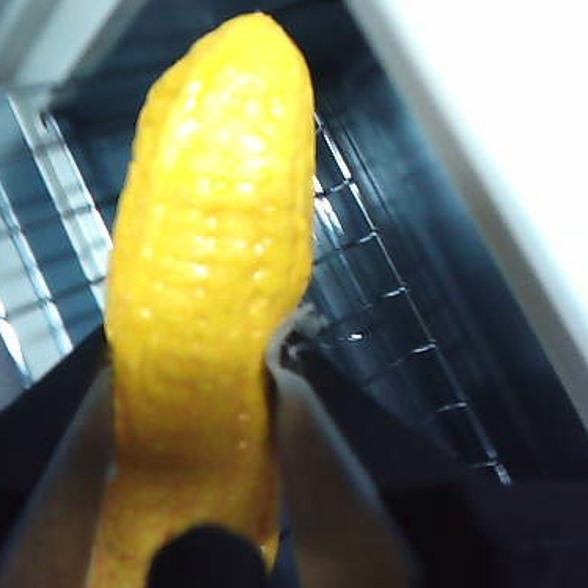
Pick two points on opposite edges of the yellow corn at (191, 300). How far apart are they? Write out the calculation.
Real size ≈ 3.0 cm
Edges: (109, 294), (291, 309)
Size in pixels = √((291 − 109)² + (309 − 294)²) = 183 px
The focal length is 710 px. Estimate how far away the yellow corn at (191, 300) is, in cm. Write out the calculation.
Depth = focal length × real size / size in pixels = 710 × 3.0 / 183 = 11.6 cm
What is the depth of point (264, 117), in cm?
11.0
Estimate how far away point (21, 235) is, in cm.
28.5
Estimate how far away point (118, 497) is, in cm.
11.6
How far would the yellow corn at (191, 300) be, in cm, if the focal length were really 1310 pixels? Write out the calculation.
Depth = focal length × real size / size in pixels = 1310 × 3.0 / 183 = 21.5 cm
